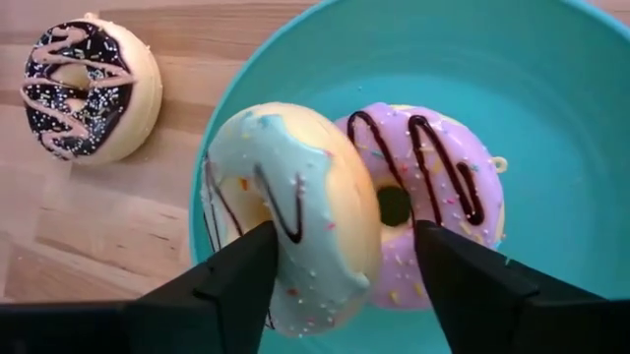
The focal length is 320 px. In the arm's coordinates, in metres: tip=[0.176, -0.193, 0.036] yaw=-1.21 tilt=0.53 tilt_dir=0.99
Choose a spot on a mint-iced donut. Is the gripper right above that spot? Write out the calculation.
Mint-iced donut: at (294, 197)
Where the gripper would land: (351, 232)
Gap right in the picture ≈ -0.012 m
Gap up in the picture ≈ 0.012 m
Picture right, in the arm's axes = (cos(yaw), sin(yaw)) = (cos(-1.21), sin(-1.21)) = (0.353, -0.936)
Picture up, in the arm's axes = (-sin(yaw), cos(yaw)) = (0.936, 0.353)
Move = gap right · picture right + gap up · picture up = -0.012 · (0.353, -0.936) + 0.012 · (0.936, 0.353) = (0.007, 0.015) m
New position = tip + move = (0.176, -0.193) + (0.007, 0.015) = (0.183, -0.178) m
Distance to move = √(0.007² + 0.015²) = 0.017 m
Lined up (within 0.02 m)? 0.017 < 0.02, so yes
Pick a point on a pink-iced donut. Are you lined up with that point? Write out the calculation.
Pink-iced donut: at (444, 177)
Where the gripper would land: (351, 232)
Gap right in the picture ≈ 0.030 m
Gap up in the picture ≈ 0.019 m
Picture right, in the arm's axes = (cos(yaw), sin(yaw)) = (cos(-1.21), sin(-1.21)) = (0.353, -0.936)
Picture up, in the arm's axes = (-sin(yaw), cos(yaw)) = (0.936, 0.353)
Move = gap right · picture right + gap up · picture up = 0.030 · (0.353, -0.936) + 0.019 · (0.936, 0.353) = (0.028, -0.021) m
New position = tip + move = (0.176, -0.193) + (0.028, -0.021) = (0.204, -0.214) m
Distance to move = √(0.028² + (-0.021)²) = 0.035 m
Lined up (within 0.02 m)? 0.035 ≥ 0.02, so no
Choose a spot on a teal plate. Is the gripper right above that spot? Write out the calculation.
Teal plate: at (551, 117)
Where the gripper would land: (351, 232)
Gap right in the picture ≈ 0.072 m
Gap up in the picture ≈ 0.044 m
Picture right, in the arm's axes = (cos(yaw), sin(yaw)) = (cos(-1.21), sin(-1.21)) = (0.353, -0.936)
Picture up, in the arm's axes = (-sin(yaw), cos(yaw)) = (0.936, 0.353)
Move = gap right · picture right + gap up · picture up = 0.072 · (0.353, -0.936) + 0.044 · (0.936, 0.353) = (0.067, -0.052) m
New position = tip + move = (0.176, -0.193) + (0.067, -0.052) = (0.243, -0.245) m
Distance to move = √(0.067² + (-0.052)²) = 0.085 m
Lined up (within 0.02 m)? 0.085 ≥ 0.02, so no
